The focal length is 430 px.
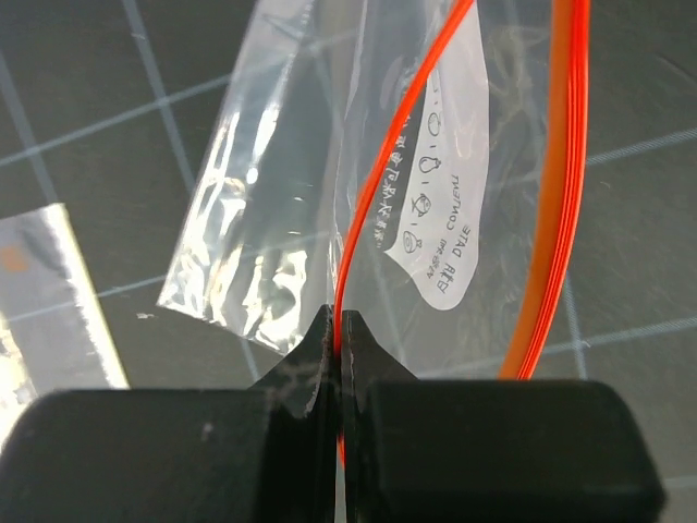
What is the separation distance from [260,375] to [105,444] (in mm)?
280

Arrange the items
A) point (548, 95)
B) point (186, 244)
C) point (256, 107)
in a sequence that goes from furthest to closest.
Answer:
point (186, 244) → point (256, 107) → point (548, 95)

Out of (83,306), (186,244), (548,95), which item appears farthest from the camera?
(83,306)

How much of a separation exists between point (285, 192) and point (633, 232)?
209 millimetres

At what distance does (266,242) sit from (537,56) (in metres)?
0.194

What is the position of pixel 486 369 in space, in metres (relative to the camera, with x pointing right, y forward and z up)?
(0.090, 0.281, -0.070)

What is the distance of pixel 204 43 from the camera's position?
257 millimetres

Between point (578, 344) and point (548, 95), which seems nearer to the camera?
point (548, 95)

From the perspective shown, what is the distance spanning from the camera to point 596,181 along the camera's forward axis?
24.3 cm

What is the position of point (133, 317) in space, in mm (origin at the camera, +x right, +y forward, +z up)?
(-156, 307, -39)

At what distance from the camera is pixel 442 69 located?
0.805ft

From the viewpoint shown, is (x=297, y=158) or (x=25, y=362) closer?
(x=297, y=158)

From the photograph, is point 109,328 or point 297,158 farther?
point 109,328

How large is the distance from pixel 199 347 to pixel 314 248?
11.1 cm

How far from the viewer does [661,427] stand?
10.60 inches

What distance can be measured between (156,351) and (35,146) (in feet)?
0.535

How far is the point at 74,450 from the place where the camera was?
3.4cm

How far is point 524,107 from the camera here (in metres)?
0.241

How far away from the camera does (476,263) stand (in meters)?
0.260

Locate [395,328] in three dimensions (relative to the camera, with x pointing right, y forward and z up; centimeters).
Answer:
(3.0, 28.1, -4.2)

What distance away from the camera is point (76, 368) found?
0.324m

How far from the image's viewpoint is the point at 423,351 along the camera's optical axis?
0.283m

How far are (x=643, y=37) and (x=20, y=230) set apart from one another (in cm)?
41.1
